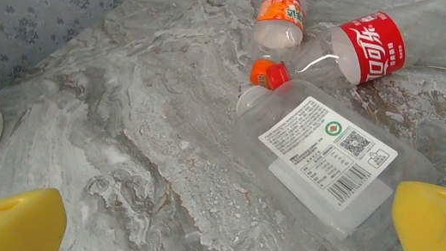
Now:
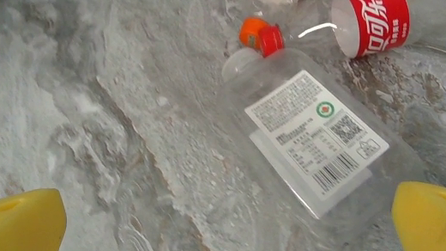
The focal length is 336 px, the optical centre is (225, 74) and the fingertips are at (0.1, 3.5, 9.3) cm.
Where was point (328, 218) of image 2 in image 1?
[349, 229]
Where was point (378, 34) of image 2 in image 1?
[376, 58]
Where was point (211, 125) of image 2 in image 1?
[231, 161]
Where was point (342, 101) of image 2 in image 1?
[349, 119]
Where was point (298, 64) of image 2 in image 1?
[305, 92]
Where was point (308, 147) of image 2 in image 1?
[321, 164]
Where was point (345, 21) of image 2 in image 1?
[343, 50]
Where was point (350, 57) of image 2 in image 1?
[355, 83]
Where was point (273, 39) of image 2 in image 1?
[279, 75]
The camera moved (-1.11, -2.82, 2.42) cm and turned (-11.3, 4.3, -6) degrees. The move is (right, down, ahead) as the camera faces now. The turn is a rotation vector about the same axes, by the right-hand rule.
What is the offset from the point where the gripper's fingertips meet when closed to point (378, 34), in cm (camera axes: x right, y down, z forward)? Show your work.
Match in image 1: (376, 58)
Lens distortion: small
With the camera's turn undone = (376, 58) rotated by (11.3, -4.3, 6) degrees = (354, 6)
Parallax in y = 6 - 34 = -28 px
Pixels from centre = 6 - 74 = -68 px
Depth = (focal length * move down - pixels from centre * move ahead) / parallax = (336 * (-2.82) - (-68) * 2.42) / (-28) = (-947.52 - (-164.56)) / (-28) = -782.96 / (-28) = 28.0 cm
Right of the camera: about 12.9 cm
Down from the camera: about -3.3 cm
From the fingertips = (right, down, depth) - fingertips = (12.9, -3.3, 28.0) - (0.1, 3.5, 9.3) = (12.8, -6.8, 18.7) cm
Is that point where the fingertips would close? no
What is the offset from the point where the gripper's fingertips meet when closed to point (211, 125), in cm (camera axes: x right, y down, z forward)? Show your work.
Match in image 1: (231, 161)
Lens distortion: small
With the camera's turn undone = (231, 161) rotated by (11.3, -4.3, 6) degrees = (200, 92)
Parallax in y = 92 - 125 = -33 px
Pixels from centre = 92 - 74 = 18 px
Depth = (focal length * move down - pixels from centre * move ahead) / parallax = (336 * (-2.82) - 18 * 2.42) / (-33) = (-947.52 - 43.56) / (-33) = -991.08 / (-33) = 30.0 cm
Right of the camera = (x - centre x) * depth / focal length = (211 - 225) * 30.0 / 336 = -1.2 cm
Down from the camera = (y - centre y) * depth / focal length = (125 - 74) * 30.0 / 336 = 4.6 cm
From the fingertips = (right, down, depth) - fingertips = (-1.2, 4.6, 30.0) - (0.1, 3.5, 9.3) = (-1.3, 1.1, 20.7) cm
Is that point where the fingertips would close? no
